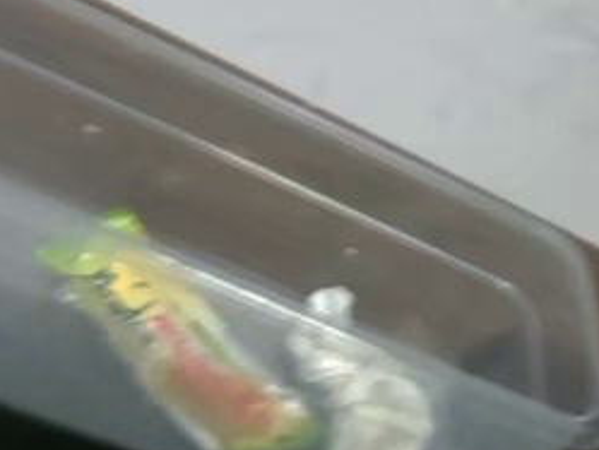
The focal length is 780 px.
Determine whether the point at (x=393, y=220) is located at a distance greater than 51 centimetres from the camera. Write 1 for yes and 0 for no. 0
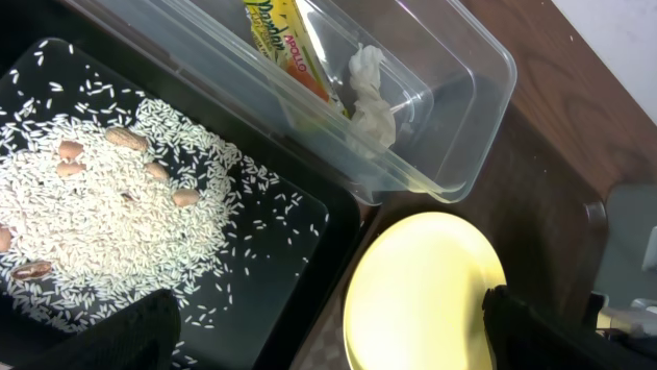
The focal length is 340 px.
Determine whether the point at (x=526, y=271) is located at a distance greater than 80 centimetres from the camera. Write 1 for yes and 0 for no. 0
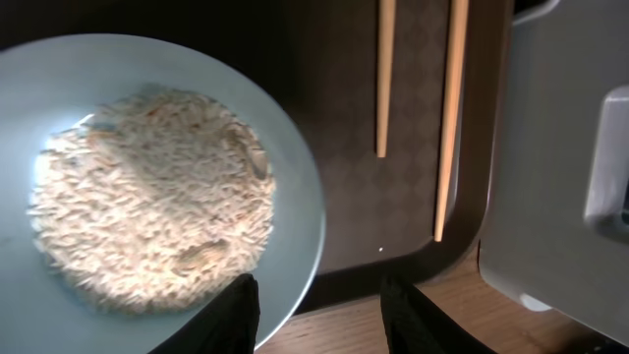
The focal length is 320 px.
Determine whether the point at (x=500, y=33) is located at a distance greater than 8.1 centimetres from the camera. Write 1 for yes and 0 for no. 1
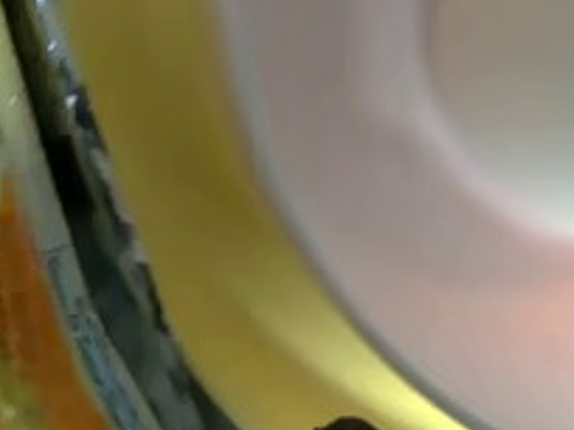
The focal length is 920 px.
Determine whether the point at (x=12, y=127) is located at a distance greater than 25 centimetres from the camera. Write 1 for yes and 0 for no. 0
